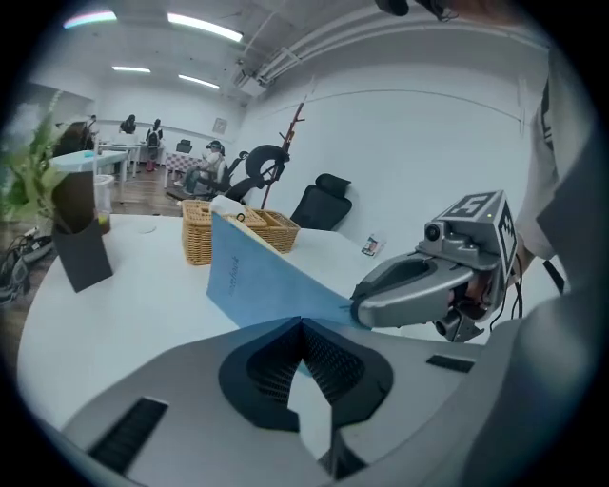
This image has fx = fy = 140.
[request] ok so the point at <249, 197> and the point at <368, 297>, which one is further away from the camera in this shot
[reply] the point at <249, 197>
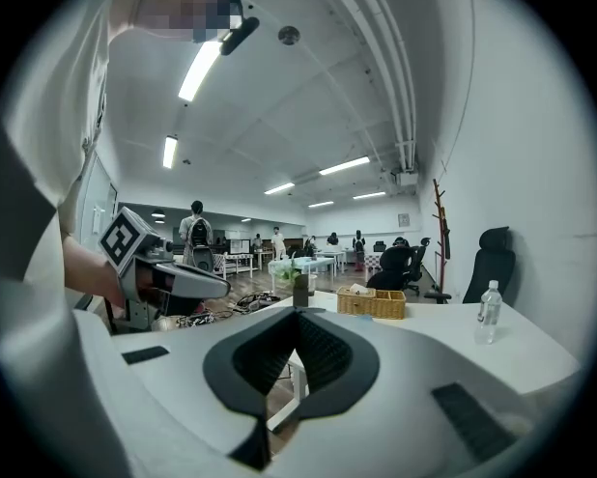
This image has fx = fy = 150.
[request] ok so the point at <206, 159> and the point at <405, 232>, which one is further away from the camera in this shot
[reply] the point at <405, 232>
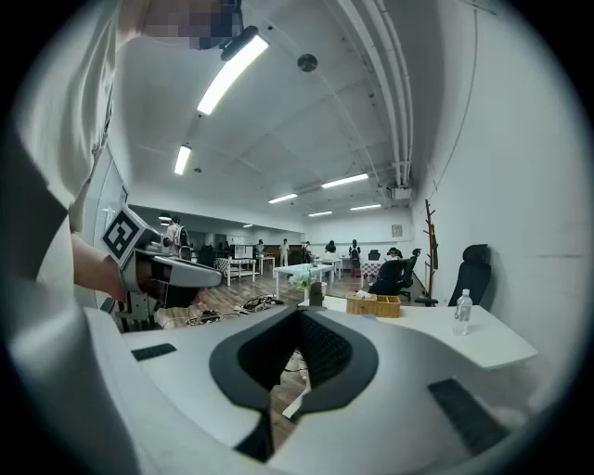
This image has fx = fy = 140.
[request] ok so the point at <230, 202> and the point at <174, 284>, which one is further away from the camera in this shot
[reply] the point at <230, 202>
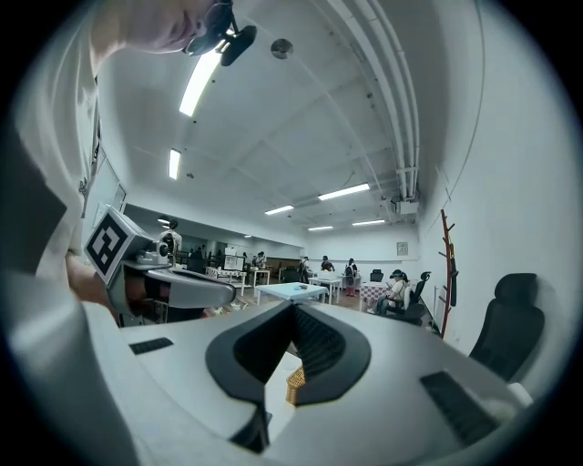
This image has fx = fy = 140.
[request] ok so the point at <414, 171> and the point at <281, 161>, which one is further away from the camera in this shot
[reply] the point at <281, 161>
